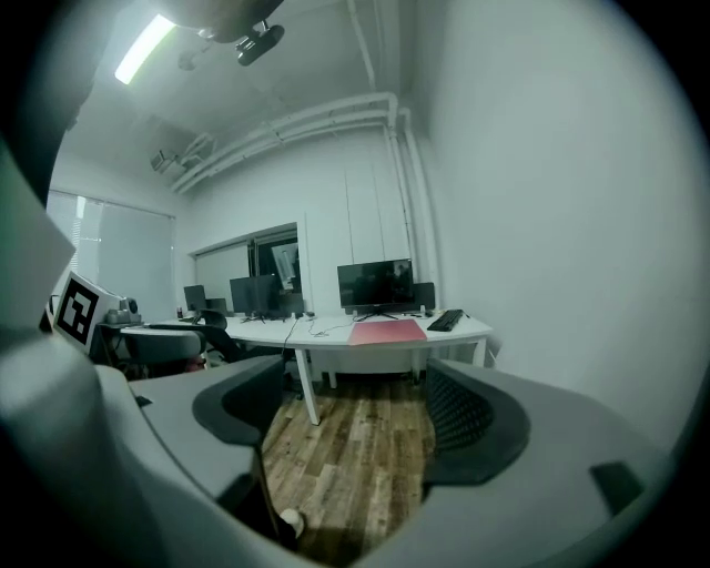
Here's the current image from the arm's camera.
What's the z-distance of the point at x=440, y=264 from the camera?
146 centimeters
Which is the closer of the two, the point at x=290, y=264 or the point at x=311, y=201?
the point at x=311, y=201
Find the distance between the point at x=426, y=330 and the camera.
96 centimeters
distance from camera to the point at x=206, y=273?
221 centimeters
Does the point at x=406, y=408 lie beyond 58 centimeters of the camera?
yes
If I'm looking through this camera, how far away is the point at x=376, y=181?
158 centimeters
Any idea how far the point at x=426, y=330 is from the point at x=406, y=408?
81 centimeters
